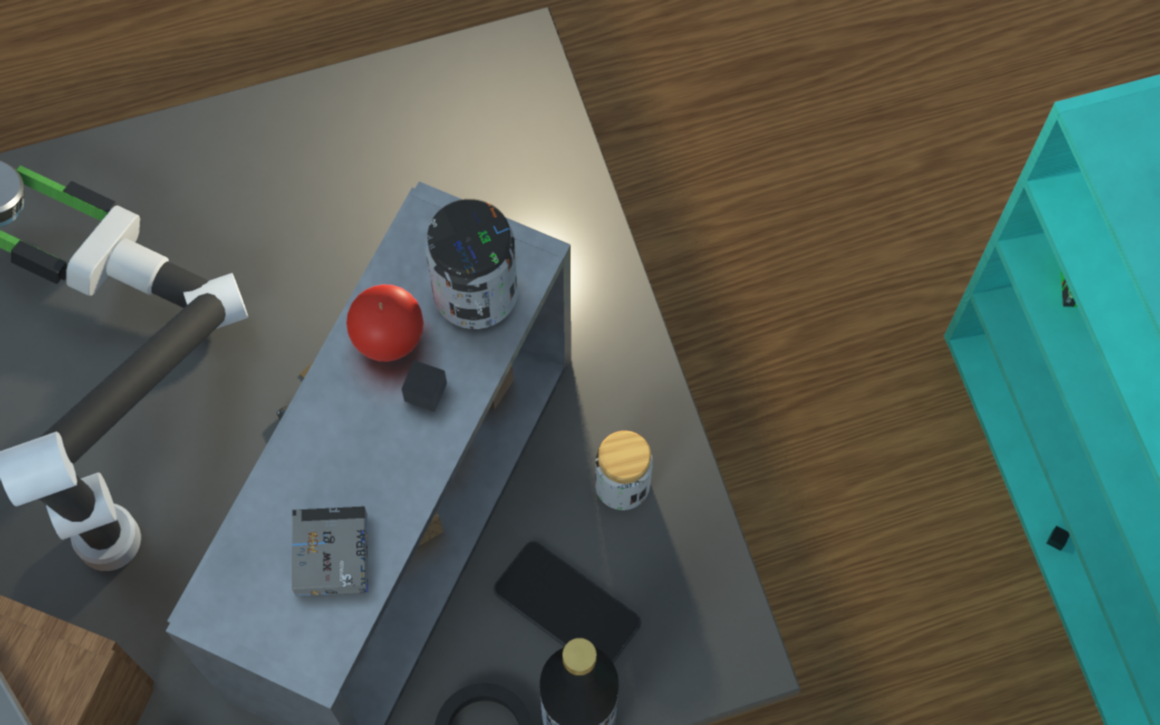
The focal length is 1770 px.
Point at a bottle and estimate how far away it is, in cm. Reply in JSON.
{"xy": [579, 686], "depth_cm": 164.2}
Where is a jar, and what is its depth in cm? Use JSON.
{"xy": [472, 264], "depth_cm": 161.4}
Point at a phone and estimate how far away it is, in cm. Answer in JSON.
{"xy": [565, 602], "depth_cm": 191.3}
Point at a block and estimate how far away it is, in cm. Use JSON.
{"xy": [424, 385], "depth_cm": 166.9}
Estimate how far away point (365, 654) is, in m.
1.881
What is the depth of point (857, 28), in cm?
317.9
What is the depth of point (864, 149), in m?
3.082
